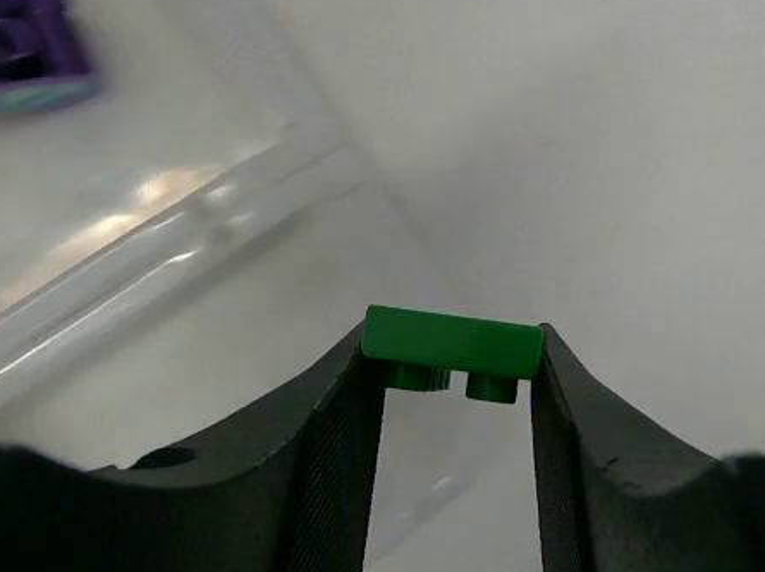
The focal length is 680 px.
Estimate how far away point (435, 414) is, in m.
0.31
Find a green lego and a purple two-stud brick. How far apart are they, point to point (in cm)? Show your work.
Green lego: at (423, 344), depth ≈ 11.8 cm
Purple two-stud brick: at (11, 50), depth ≈ 21.3 cm
Offset across the image ≈ 16.2 cm
Depth offset = 21.3 − 11.8 = 9.5 cm
Total distance = √(offset across the image² + depth offset²) = √(16.2² + 9.5²) = 18.8 cm
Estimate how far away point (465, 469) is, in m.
0.31
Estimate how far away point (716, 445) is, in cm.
35.7
